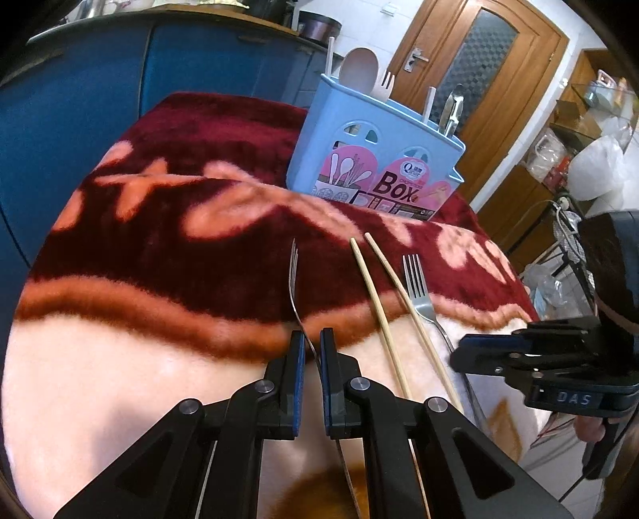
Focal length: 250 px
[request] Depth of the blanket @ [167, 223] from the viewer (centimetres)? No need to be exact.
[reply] 14
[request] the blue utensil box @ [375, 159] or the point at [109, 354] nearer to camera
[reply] point at [109, 354]
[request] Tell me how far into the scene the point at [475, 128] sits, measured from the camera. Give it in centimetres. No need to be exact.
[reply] 104
